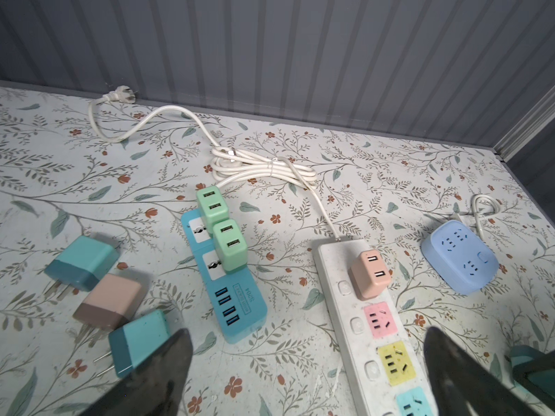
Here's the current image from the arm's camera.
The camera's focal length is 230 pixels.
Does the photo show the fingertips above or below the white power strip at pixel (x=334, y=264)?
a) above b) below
b
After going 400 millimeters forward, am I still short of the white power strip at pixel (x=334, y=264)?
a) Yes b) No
b
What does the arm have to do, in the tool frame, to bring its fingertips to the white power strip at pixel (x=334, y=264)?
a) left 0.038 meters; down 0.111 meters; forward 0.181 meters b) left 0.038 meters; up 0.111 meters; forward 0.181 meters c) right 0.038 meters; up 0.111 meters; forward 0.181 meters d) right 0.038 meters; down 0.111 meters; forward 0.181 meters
d
